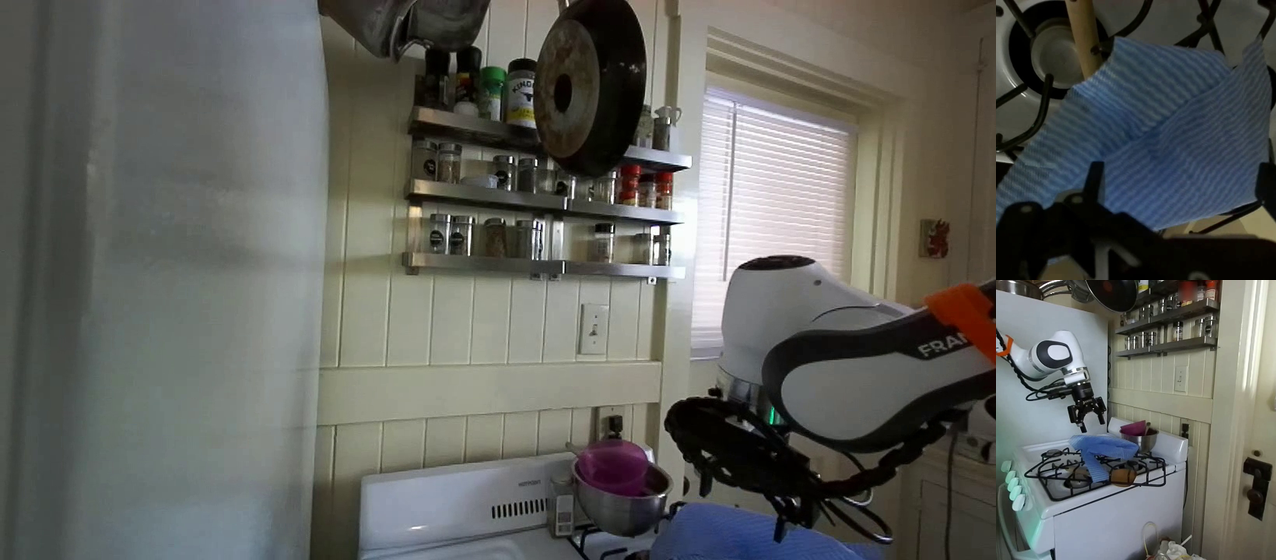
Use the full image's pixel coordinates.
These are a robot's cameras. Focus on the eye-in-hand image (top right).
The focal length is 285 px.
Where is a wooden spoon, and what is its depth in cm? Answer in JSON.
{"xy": [1084, 36], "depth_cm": 26.1}
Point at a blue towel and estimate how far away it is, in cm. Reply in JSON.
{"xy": [1186, 155], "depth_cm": 17.6}
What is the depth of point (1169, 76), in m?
0.167
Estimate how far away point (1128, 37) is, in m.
0.286
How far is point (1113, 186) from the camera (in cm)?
16.6
